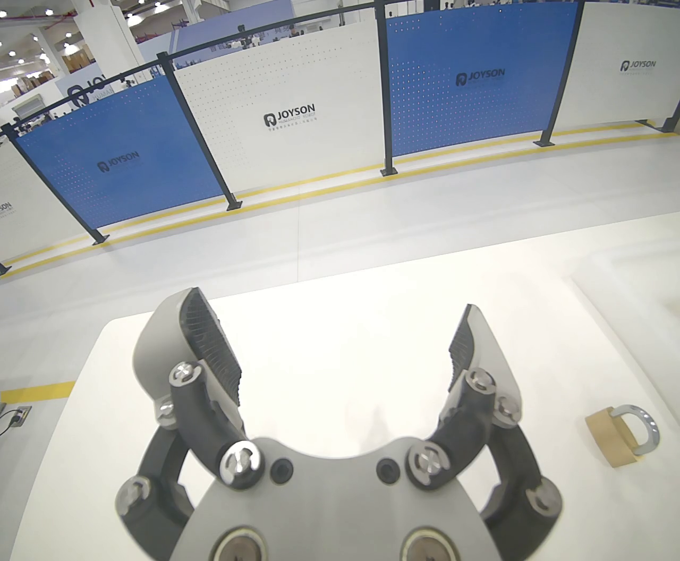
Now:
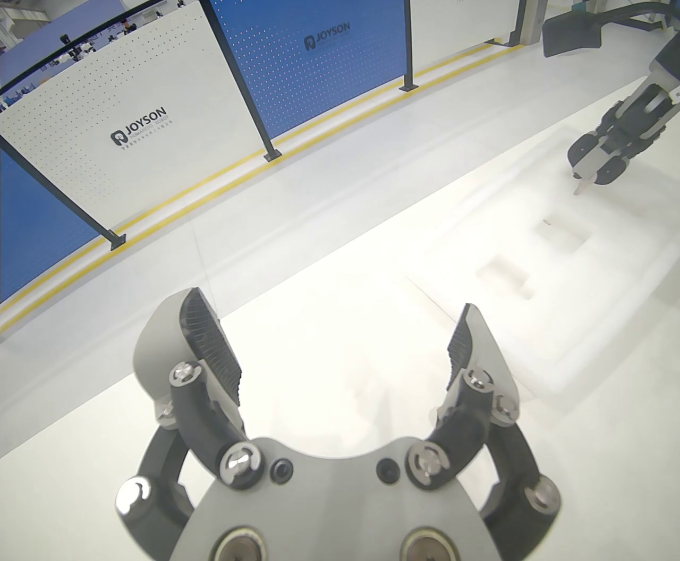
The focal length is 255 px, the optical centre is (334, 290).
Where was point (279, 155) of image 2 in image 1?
[395, 173]
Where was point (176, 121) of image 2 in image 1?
[320, 119]
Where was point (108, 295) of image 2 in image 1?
[212, 245]
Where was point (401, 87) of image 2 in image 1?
[536, 141]
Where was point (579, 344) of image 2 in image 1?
out of view
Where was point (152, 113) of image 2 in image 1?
[303, 107]
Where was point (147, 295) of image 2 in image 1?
[243, 255]
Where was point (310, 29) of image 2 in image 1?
[466, 67]
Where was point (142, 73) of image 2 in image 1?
[308, 72]
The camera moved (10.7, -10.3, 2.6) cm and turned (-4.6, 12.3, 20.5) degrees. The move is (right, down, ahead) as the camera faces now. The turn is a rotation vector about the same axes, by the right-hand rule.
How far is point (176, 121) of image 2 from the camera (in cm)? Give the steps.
Match in image 1: (320, 119)
Lens distortion: too large to triangulate
Depth by eye: about 165.0 cm
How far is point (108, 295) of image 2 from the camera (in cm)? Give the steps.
Match in image 1: (212, 245)
Lens distortion: too large to triangulate
Depth by eye: about 161.4 cm
